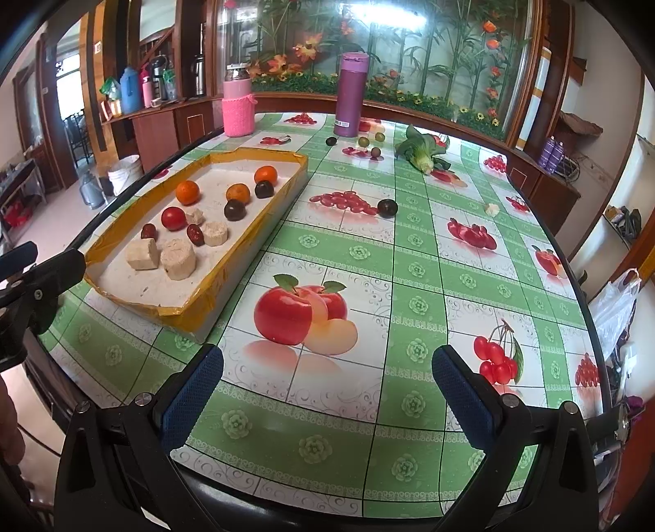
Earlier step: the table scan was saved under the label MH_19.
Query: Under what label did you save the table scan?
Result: MH_19
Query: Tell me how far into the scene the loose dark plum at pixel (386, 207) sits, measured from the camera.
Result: 31.0 centimetres
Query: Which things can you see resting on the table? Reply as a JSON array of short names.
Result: ["yellow-edged box", "small round fruits", "pale chunks", "broccoli", "pink bottle", "purple tumbler"]
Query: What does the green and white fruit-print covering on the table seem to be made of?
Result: It seems to be made of shiny plastic or vinyl.
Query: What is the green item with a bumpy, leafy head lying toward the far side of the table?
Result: A head of broccoli
